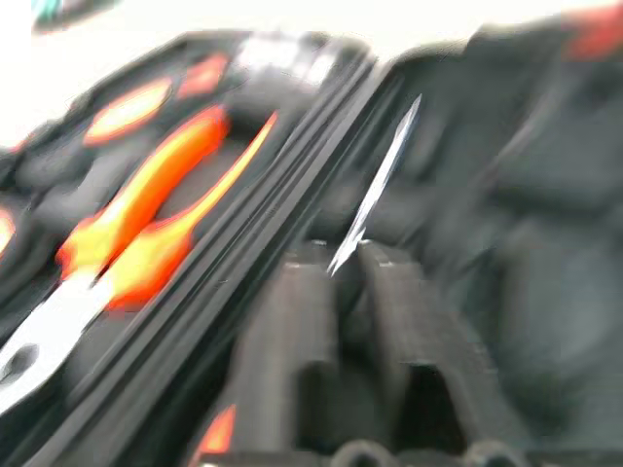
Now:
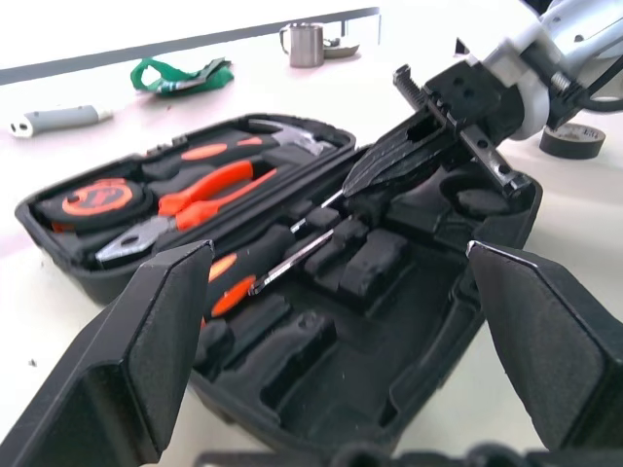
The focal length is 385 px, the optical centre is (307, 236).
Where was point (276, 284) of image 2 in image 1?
hidden
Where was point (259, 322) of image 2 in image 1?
out of view
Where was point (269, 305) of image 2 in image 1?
out of view
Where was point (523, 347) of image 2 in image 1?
on the gripper
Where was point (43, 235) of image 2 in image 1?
out of view
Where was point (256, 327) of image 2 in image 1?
out of view
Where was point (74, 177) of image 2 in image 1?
out of view
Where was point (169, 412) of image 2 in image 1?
on the gripper
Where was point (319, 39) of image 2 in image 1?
out of view
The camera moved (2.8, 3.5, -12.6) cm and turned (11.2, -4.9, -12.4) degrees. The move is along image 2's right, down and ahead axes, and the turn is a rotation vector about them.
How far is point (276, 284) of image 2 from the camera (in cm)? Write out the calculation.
Same point in image 1: hidden, so can't triangulate
Depth by eye ≈ 20.9 cm
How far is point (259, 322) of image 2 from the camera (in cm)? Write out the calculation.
Same point in image 1: out of view, so can't triangulate
Depth by eye ≈ 18.5 cm
